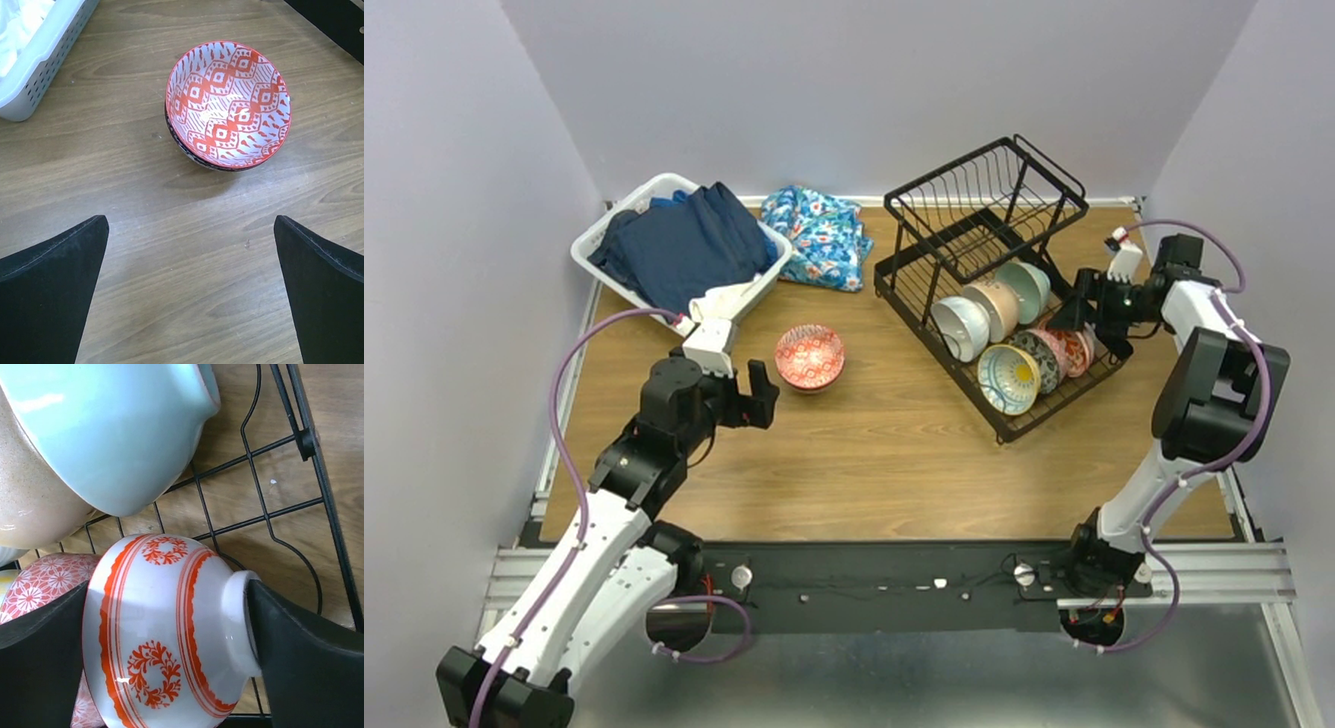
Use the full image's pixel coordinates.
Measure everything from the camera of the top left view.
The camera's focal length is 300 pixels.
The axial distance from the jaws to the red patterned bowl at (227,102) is 18 cm.
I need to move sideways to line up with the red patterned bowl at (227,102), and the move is 3 cm right.
